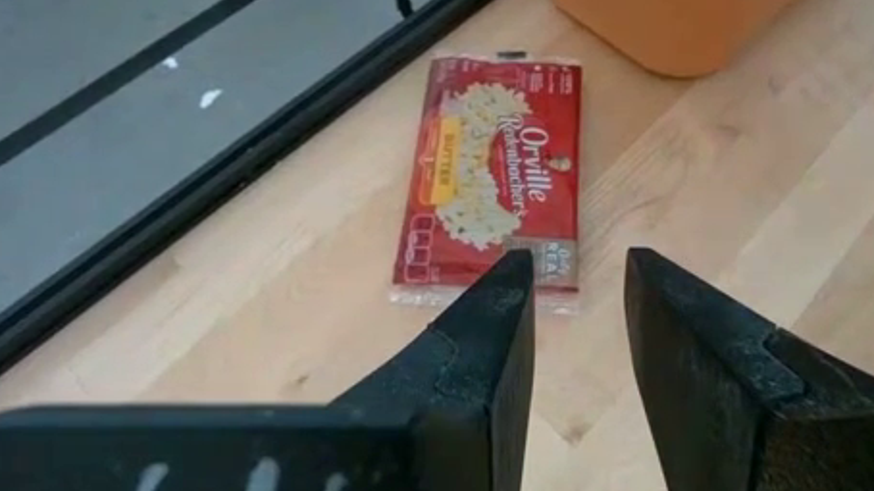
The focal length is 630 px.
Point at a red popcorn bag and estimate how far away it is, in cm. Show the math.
Pixel: (493, 174)
Edges: (412, 175), (575, 184)
Apparent size = √((575 − 412)² + (184 − 175)²) = 163 px
Real size ≈ 10.0 cm
Distance = focal length × real size / apparent size = 630 × 10.0 / 163 = 38.7 cm
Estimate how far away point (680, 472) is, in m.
0.080
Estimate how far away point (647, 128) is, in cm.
41.1
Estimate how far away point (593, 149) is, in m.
0.403
